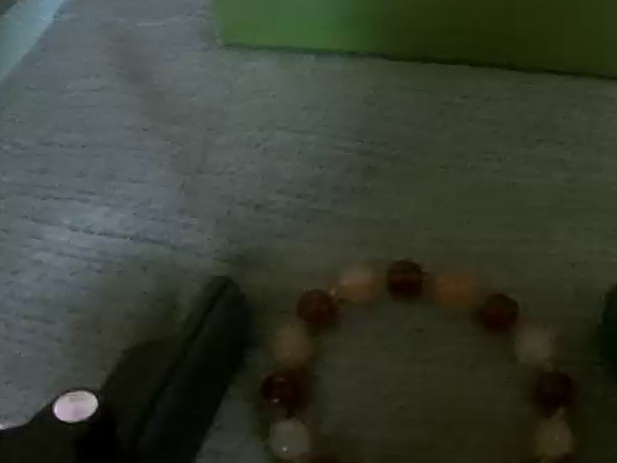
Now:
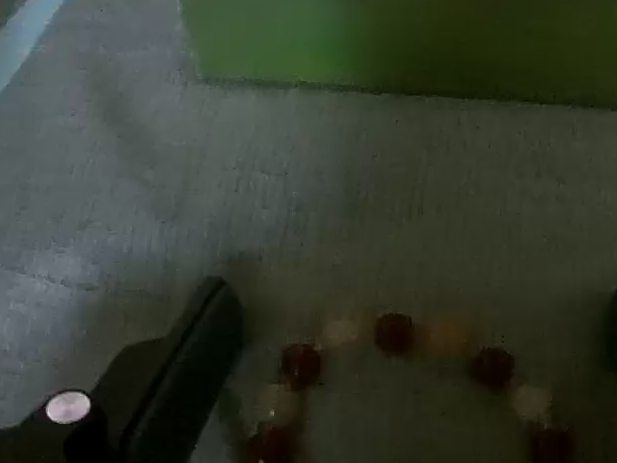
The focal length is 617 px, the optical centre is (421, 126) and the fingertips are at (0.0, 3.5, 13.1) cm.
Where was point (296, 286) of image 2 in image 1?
[312, 238]
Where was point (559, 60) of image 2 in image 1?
[561, 33]
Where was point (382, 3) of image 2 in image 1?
out of view
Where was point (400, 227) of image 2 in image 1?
[411, 185]
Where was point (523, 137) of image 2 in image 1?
[527, 106]
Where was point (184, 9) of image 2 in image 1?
out of view
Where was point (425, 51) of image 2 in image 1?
[436, 23]
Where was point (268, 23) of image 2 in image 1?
out of view
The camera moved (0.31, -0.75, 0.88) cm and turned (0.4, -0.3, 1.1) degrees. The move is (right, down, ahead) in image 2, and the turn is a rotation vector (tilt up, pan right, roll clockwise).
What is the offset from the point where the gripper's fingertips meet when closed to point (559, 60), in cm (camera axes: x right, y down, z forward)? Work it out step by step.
Same point in image 1: (561, 33)
Lens distortion: too large to triangulate
Estimated depth ~ 14.1 cm
Right of the camera = (x - centre x) * depth / focal length = (559 - 421) * 14.1 / 617 = 3.2 cm
Down from the camera = (y - centre y) * depth / focal length = (60 - 126) * 14.1 / 617 = -1.5 cm
Offset = (right, down, depth) - fingertips = (3.2, -1.5, 14.1) - (0.0, 3.5, 13.1) = (3.2, -5.0, 1.0) cm
Between the fingers? no
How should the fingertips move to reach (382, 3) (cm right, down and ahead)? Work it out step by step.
Same point in image 1: out of view, so can't triangulate
Estimated depth ~ 13.0 cm
Right of the camera = (x - centre x) * depth / focal length = (382 - 421) * 13.0 / 617 = -0.8 cm
Down from the camera = (y - centre y) * depth / focal length = (3 - 126) * 13.0 / 617 = -2.6 cm
Offset = (right, down, depth) - fingertips = (-0.8, -2.6, 13.0) - (0.0, 3.5, 13.1) = (-0.8, -6.1, -0.1) cm
Between the fingers? no
